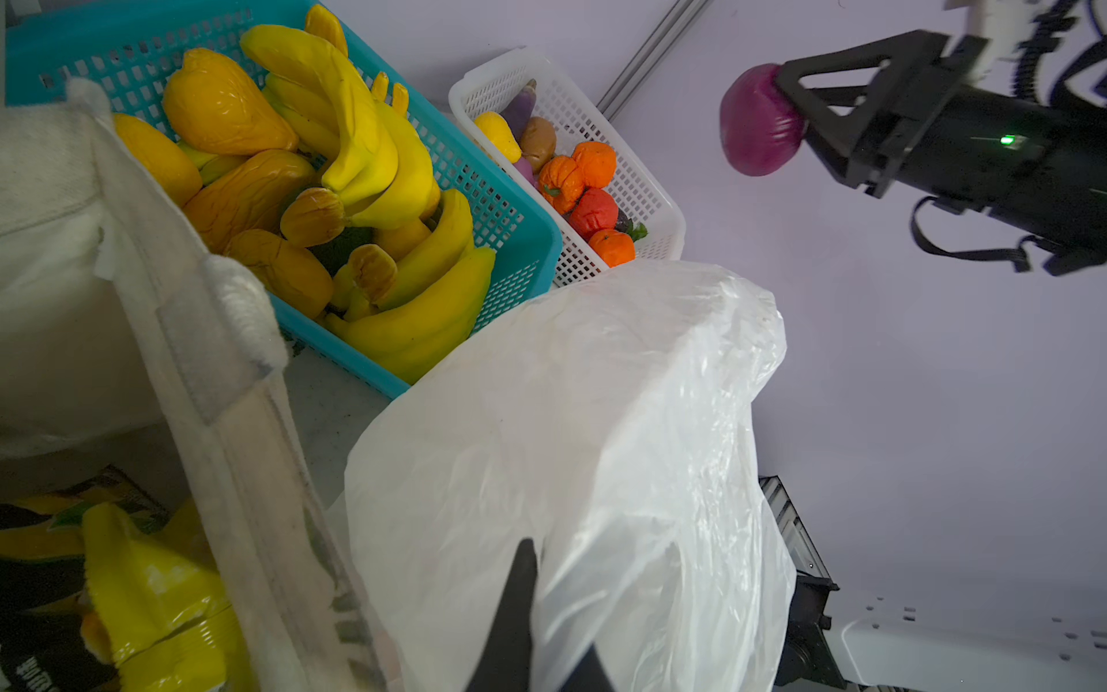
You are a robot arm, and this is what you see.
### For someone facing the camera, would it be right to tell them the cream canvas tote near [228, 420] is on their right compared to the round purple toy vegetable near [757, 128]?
yes

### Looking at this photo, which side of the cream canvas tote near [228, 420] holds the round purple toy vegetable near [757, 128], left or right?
right

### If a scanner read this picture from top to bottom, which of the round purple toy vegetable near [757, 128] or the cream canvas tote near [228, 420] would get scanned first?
the round purple toy vegetable

